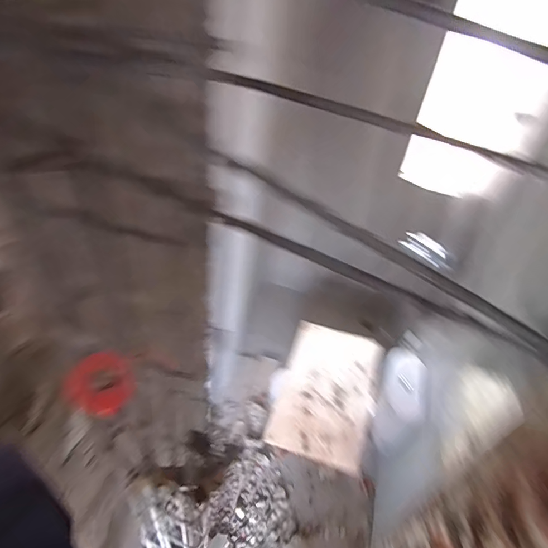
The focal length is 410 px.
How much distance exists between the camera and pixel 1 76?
1.531 ft

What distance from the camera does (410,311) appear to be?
272.0 centimetres

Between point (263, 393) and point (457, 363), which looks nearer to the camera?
point (457, 363)

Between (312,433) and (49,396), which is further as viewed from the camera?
(312,433)

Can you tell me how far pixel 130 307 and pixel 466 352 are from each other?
5.523 feet

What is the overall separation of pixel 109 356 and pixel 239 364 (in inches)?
86.37

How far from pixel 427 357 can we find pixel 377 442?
47.2cm

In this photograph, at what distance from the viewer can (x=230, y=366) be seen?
2.643 metres

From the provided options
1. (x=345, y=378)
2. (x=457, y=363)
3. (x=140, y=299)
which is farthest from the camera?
(x=345, y=378)

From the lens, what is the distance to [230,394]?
8.299ft

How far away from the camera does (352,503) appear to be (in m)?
2.194

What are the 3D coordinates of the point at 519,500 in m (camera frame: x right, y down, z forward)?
(0.271, 0.251, 0.451)

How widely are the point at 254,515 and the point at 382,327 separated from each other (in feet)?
4.643

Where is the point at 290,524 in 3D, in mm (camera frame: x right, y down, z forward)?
(85, 1289, 2097)

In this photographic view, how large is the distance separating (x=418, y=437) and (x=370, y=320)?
3.600 ft

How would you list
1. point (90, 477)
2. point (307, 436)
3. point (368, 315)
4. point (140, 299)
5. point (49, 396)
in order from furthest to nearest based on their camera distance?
point (368, 315), point (307, 436), point (90, 477), point (49, 396), point (140, 299)

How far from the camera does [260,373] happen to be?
2.635m

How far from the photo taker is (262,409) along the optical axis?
2.513 metres

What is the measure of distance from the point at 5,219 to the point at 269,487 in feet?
6.713

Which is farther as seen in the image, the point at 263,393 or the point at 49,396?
the point at 263,393

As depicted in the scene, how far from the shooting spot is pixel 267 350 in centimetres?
274.4

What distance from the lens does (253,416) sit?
2.464 m

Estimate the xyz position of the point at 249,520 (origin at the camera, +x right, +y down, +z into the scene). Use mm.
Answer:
(-124, 1235, 2040)
